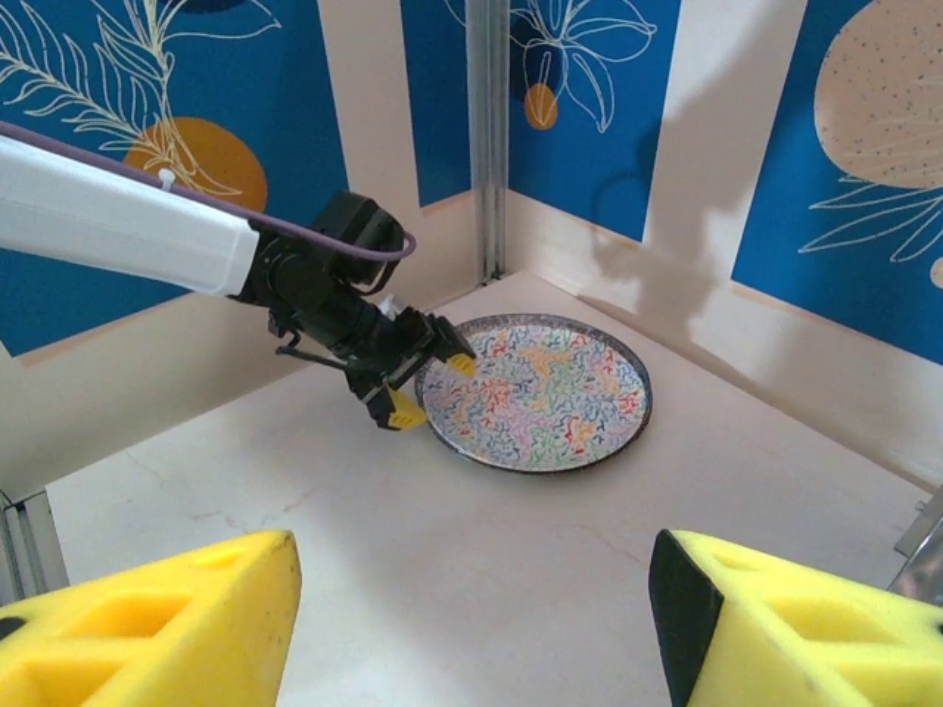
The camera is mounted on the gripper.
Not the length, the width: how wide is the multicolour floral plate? 26.3 cm
